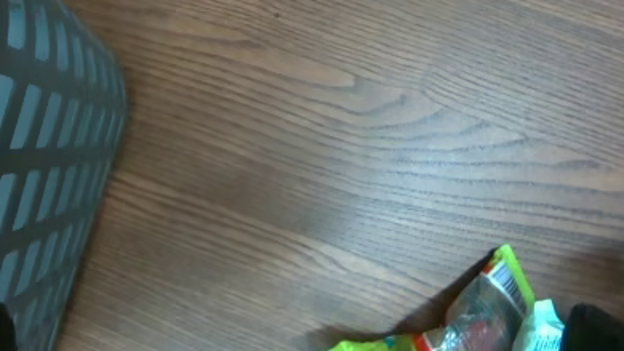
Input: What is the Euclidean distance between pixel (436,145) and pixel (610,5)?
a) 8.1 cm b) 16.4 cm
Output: b)
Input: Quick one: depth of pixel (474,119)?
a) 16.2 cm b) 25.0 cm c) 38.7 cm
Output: c)
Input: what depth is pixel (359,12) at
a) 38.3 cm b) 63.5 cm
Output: a)
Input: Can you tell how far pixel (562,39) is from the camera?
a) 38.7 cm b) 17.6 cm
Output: a)
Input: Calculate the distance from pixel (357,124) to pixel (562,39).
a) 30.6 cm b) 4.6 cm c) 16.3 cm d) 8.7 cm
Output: c)
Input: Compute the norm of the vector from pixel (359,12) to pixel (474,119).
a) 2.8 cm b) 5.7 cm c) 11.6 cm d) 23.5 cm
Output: c)
